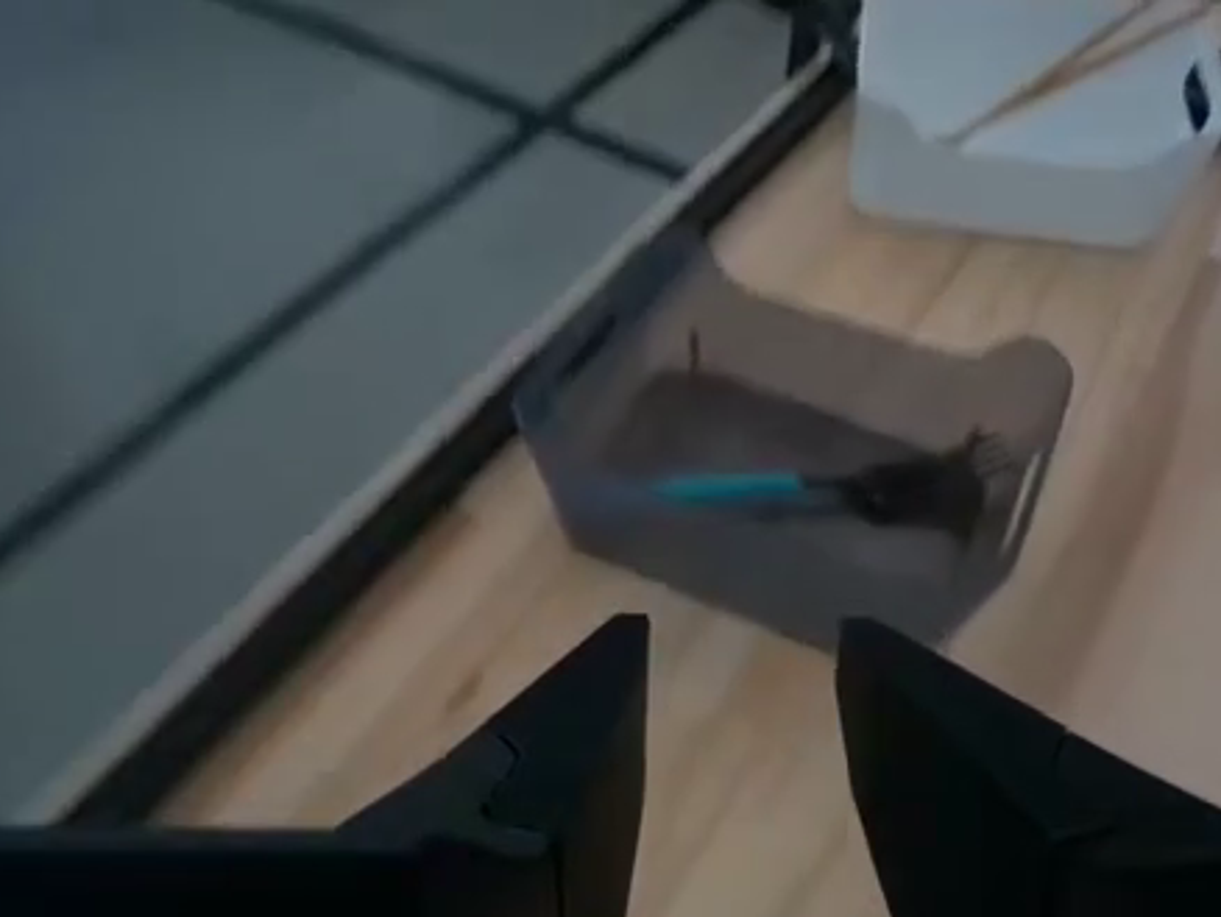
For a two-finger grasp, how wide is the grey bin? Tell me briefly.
Width-wise, the grey bin comes in at 5.6 in.

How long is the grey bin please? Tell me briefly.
The overall length of the grey bin works out to 8.6 in.

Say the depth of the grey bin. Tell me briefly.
Looking through the camera, the grey bin is about 18.1 in away.

